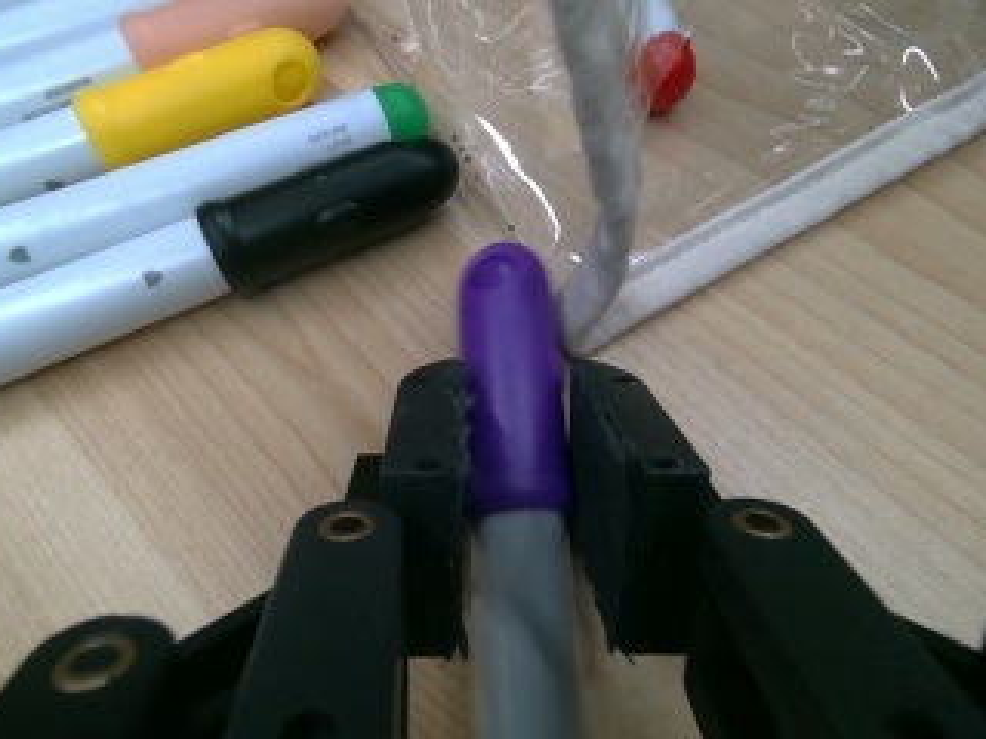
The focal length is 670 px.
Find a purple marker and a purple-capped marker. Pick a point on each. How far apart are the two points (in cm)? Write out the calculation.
Purple marker: at (519, 494), depth ≈ 8.4 cm
Purple-capped marker: at (503, 294), depth ≈ 9.6 cm
Offset in the image plane ≈ 2.6 cm
Depth offset = 9.6 − 8.4 = 1.2 cm
Total distance = √(offset in the image plane² + depth offset²) = √(2.6² + 1.2²) = 2.9 cm
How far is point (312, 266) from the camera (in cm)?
12.2
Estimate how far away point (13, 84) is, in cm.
13.0
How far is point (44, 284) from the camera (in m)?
0.113
